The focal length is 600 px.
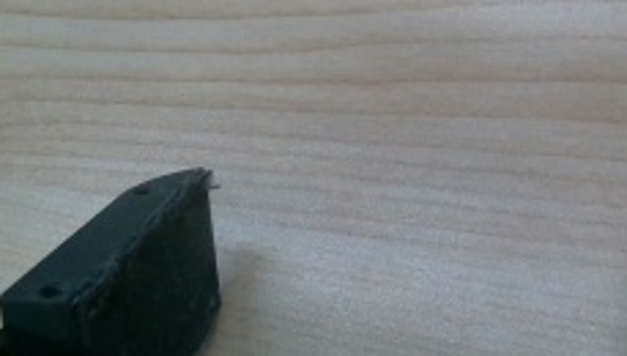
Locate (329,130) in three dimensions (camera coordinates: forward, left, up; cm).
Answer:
(12.1, -0.4, 1.0)

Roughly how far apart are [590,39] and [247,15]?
0.250 feet

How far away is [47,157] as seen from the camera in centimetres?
12.8

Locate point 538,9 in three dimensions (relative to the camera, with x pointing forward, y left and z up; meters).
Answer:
(0.126, -0.050, 0.038)

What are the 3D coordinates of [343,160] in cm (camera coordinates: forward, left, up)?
(11.7, -0.6, 0.4)

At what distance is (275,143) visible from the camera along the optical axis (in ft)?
0.397

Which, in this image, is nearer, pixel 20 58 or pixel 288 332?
pixel 288 332

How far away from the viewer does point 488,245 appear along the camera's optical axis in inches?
4.09

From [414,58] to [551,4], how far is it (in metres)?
0.034

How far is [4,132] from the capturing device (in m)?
0.132

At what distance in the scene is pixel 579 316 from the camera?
96mm

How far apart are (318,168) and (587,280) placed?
5.4 centimetres

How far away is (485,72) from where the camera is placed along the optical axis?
0.121 m

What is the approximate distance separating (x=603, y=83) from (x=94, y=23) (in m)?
0.113

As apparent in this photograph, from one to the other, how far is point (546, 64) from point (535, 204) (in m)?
0.033

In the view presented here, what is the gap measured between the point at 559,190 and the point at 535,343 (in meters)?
0.029

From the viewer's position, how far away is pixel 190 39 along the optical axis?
13.7 centimetres

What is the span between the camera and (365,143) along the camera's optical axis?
0.386 ft

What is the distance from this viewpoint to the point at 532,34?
124mm
